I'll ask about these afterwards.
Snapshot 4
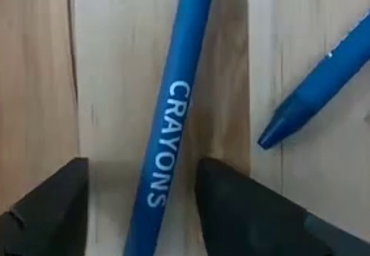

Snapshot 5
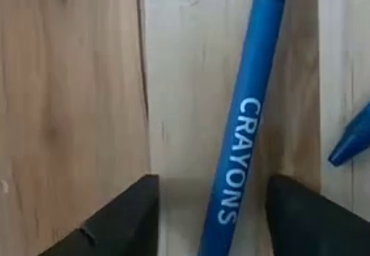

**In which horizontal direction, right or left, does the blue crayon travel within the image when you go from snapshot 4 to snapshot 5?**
right

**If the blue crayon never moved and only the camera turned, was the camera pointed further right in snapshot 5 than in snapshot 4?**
no

